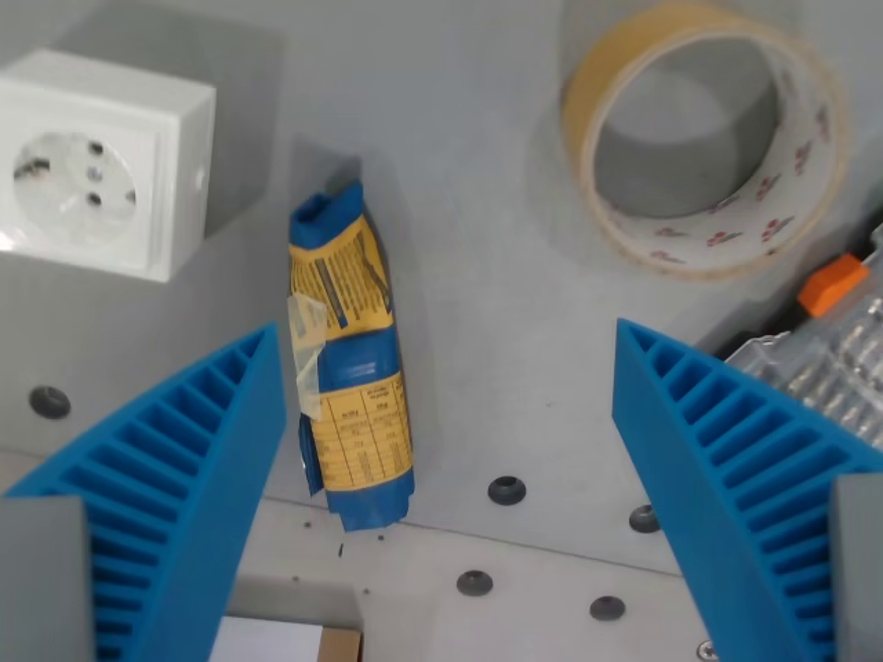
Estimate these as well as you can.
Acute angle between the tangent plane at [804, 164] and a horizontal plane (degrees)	88
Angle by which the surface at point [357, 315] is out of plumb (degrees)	66
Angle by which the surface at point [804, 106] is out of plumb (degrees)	0
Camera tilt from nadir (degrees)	27
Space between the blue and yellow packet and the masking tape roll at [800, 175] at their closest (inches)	3
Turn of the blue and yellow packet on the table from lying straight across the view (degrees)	86
